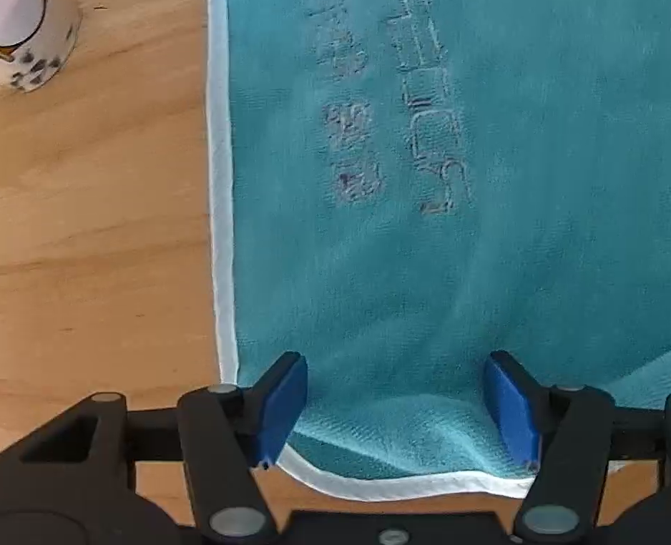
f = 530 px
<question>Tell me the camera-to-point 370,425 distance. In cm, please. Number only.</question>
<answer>17.5</answer>
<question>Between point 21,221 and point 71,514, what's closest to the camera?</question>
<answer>point 71,514</answer>
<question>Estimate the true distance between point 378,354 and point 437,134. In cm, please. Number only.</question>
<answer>8.2</answer>
